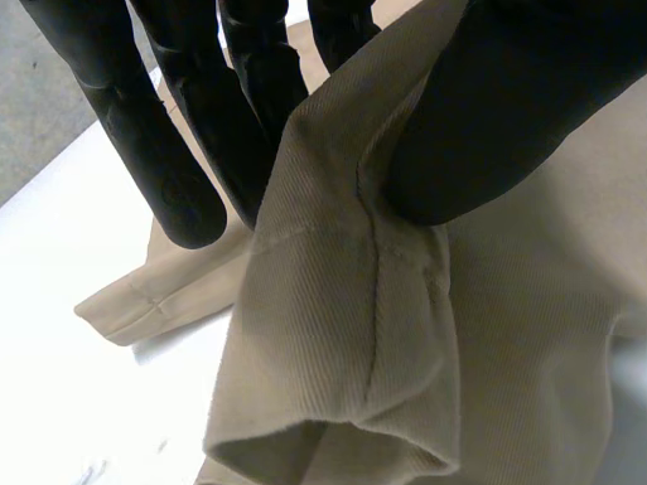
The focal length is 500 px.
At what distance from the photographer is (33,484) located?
26.3 centimetres

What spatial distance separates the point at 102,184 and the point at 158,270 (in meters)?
0.306

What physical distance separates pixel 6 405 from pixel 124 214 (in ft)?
0.557

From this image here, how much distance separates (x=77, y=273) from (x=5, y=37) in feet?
1.354

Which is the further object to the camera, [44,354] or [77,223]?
[77,223]

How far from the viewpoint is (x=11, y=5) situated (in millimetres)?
607

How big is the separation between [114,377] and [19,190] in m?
0.536

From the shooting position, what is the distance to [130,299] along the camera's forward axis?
248 mm

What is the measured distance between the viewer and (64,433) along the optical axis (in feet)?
0.901

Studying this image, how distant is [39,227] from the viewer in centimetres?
53.0

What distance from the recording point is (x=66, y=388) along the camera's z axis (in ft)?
0.989

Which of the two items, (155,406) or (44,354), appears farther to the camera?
(44,354)

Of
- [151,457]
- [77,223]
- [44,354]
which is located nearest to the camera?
[151,457]

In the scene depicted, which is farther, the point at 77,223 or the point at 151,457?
the point at 77,223

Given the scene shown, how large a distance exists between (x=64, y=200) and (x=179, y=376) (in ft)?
1.228

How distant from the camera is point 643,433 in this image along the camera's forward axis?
148mm

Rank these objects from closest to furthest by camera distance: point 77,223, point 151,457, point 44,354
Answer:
1. point 151,457
2. point 44,354
3. point 77,223

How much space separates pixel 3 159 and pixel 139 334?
1.834 feet

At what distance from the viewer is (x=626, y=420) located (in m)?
0.152

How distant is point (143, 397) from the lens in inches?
10.21

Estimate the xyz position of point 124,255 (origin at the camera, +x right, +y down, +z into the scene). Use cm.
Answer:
(-15.1, 1.0, 37.5)

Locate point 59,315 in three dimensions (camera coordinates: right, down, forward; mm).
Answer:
(-197, 55, 368)

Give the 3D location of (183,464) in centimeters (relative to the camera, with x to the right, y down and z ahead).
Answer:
(-6.2, 9.9, 22.0)
